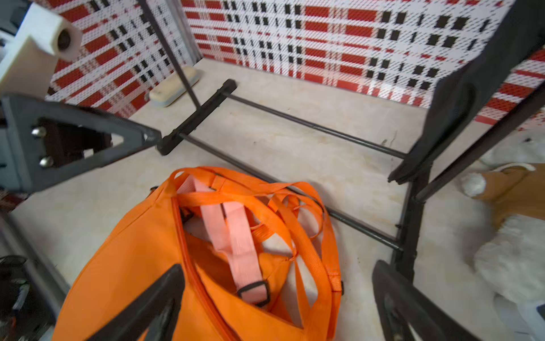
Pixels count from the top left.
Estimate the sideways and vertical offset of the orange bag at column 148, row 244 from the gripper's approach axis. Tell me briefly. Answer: Shift 18.5 cm left and 12.8 cm down.
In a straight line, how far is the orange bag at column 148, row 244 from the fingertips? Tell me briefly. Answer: About 26.3 cm straight-line.
